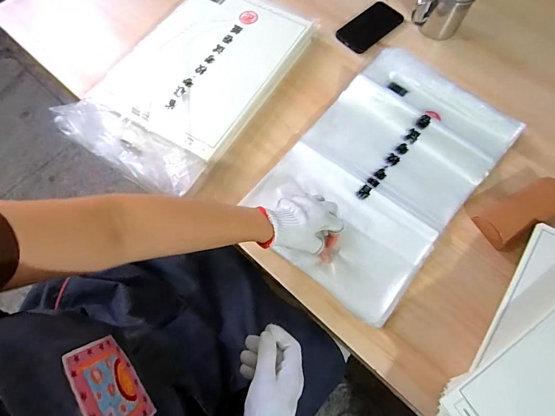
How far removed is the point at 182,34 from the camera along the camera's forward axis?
0.69 meters

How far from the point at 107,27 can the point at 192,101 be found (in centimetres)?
34.2

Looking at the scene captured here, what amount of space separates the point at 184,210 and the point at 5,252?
18.0 centimetres

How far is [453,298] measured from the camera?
1.759 ft

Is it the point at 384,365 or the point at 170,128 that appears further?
the point at 170,128

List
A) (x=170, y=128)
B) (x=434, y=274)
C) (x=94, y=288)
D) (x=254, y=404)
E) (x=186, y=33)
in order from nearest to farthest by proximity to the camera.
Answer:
(x=254, y=404), (x=94, y=288), (x=434, y=274), (x=170, y=128), (x=186, y=33)

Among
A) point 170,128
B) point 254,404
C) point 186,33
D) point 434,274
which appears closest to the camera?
point 254,404

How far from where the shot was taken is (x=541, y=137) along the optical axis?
65.4cm

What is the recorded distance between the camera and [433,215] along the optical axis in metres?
0.57

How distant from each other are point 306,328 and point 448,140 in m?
0.41

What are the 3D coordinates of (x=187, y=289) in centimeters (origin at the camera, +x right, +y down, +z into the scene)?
(-15.3, 13.8, 59.0)

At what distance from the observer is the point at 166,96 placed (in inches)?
25.15

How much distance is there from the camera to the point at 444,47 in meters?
0.73

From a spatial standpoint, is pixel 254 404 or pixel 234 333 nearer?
pixel 254 404

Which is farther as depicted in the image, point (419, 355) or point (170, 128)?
point (170, 128)

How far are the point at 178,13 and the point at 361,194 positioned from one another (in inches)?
21.35

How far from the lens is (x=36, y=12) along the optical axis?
2.550ft

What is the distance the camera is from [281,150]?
63.9cm

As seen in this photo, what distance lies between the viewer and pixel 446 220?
0.56 m

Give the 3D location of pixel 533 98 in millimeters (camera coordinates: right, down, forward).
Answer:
(516, -220, 697)

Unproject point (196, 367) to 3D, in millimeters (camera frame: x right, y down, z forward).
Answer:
(-109, 216, 469)

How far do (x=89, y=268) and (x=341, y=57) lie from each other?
2.028ft

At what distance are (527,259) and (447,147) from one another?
0.22 m
